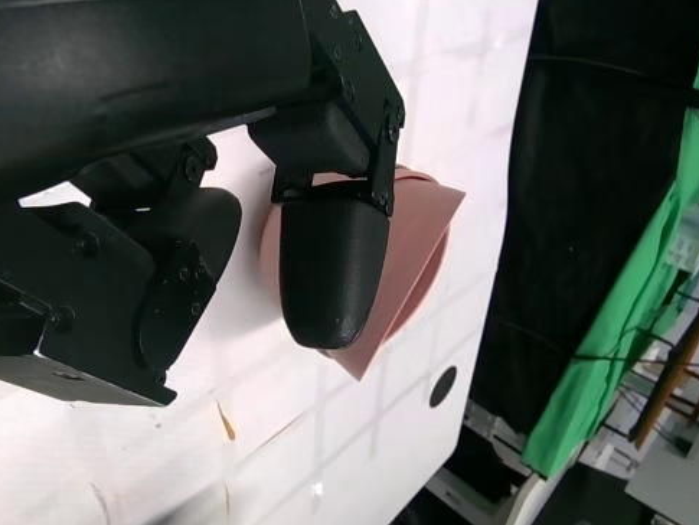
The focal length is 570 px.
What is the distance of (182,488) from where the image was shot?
38.4 centimetres

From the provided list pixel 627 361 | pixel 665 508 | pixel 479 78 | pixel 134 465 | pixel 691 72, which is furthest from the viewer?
pixel 665 508

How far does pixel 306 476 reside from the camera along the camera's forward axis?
52.7cm

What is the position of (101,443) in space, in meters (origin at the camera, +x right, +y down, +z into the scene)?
(-0.136, 0.099, 0.309)

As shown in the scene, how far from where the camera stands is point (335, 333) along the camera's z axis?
13.2 centimetres

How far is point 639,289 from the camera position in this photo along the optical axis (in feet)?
3.19

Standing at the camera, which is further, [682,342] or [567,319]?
[682,342]

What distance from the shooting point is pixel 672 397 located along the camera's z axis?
128.7cm

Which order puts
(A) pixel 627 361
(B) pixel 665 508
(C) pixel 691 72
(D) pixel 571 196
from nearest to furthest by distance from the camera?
(C) pixel 691 72
(D) pixel 571 196
(A) pixel 627 361
(B) pixel 665 508

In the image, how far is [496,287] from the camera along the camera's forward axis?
1.09 meters

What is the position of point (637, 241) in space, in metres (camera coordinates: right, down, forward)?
(0.441, -0.033, 0.893)

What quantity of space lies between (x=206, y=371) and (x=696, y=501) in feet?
4.80

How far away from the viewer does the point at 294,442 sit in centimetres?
48.2

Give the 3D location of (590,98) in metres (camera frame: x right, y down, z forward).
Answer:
(0.351, -0.240, 0.838)

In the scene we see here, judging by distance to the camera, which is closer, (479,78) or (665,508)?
(479,78)

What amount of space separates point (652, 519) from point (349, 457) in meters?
1.23

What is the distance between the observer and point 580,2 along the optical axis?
2.607 feet

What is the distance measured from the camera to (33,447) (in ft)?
0.90

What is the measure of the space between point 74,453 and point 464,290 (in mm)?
456

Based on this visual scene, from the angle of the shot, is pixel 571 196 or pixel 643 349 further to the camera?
pixel 643 349

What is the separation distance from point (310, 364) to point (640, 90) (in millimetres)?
638

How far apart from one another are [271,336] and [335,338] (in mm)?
271

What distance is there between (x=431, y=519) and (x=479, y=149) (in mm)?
1130
